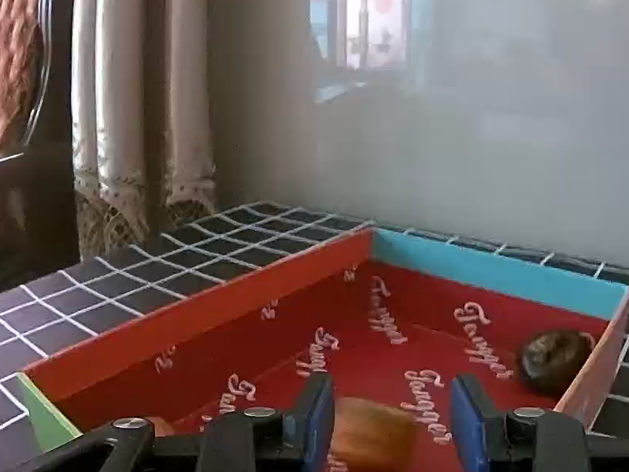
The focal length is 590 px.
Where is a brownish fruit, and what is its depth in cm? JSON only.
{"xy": [374, 438], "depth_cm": 22.7}
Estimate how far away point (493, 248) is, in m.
0.532
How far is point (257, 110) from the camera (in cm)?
69.1
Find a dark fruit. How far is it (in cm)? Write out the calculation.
Location: (549, 360)
Edge pixels: (531, 388), (569, 330)
Size in the image = sqrt((569 - 531)**2 + (388 - 330)**2) = 69 px
Real size ~ 3.5 cm
Distance = focal length * real size / size in the image = 590 * 3.5 / 69 = 29.9 cm
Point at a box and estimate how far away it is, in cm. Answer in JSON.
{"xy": [400, 314], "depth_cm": 37.1}
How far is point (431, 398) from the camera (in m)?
0.290
